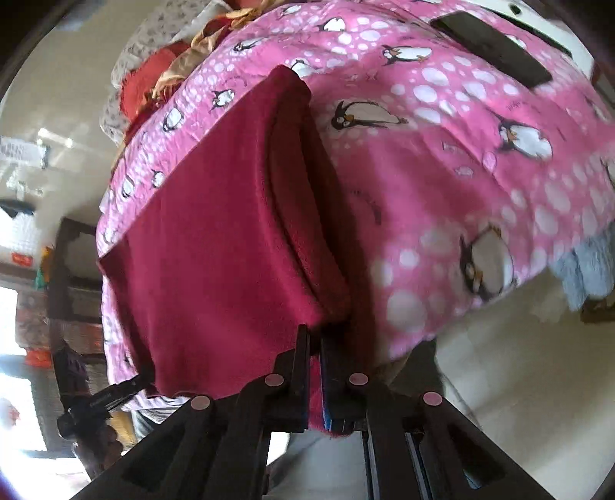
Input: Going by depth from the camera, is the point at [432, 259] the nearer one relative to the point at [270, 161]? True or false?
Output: True.
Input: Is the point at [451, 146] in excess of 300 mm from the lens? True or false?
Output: False.
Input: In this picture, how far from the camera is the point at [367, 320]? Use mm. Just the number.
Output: 110
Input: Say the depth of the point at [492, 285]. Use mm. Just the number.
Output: 101
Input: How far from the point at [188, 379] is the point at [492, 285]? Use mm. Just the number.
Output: 237
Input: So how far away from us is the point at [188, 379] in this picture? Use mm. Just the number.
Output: 177
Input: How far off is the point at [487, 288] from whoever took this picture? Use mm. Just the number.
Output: 101
